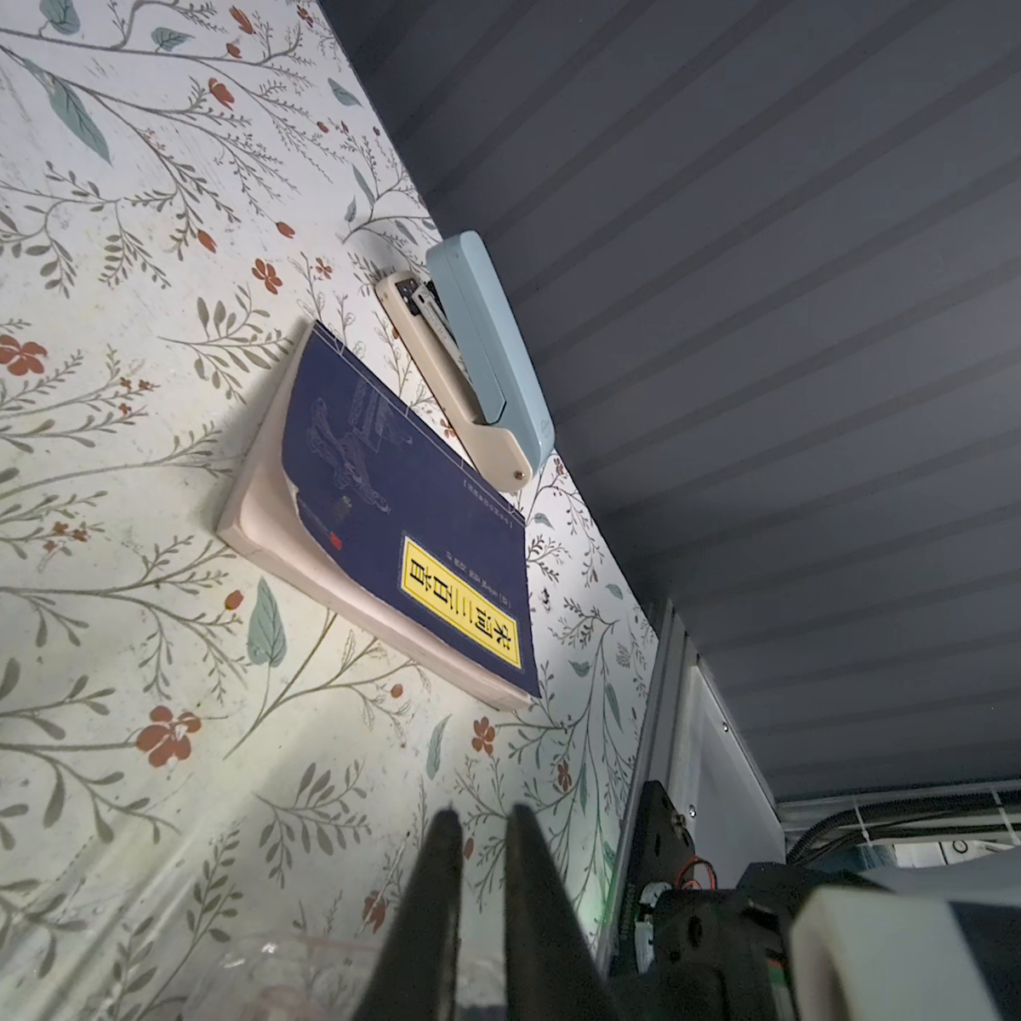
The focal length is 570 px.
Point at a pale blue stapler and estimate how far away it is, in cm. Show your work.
Location: (449, 313)
Edge pixels: (431, 391), (523, 343)
Apparent span = sqrt((523 - 431)**2 + (391 - 343)**2) = 104 px
Real span ~ 6.5 cm
Depth = focal length * real span / apparent span = 570 * 6.5 / 104 = 35.6 cm
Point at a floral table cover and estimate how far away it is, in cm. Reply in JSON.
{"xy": [35, 756], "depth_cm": 15.8}
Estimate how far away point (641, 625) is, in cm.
51.7
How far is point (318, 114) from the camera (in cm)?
37.6
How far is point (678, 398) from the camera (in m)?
0.52
